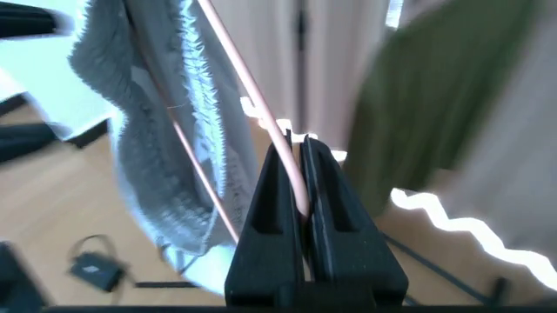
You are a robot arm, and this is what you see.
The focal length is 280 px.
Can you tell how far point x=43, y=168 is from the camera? 5.3 ft
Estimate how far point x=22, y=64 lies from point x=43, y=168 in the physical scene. 1.9 ft
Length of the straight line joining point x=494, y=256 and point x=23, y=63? 7.3 ft
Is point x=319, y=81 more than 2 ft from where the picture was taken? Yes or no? Yes
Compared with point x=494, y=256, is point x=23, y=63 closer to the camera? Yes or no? No
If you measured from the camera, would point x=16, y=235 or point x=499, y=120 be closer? Point x=499, y=120
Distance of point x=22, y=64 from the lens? 4.5 ft
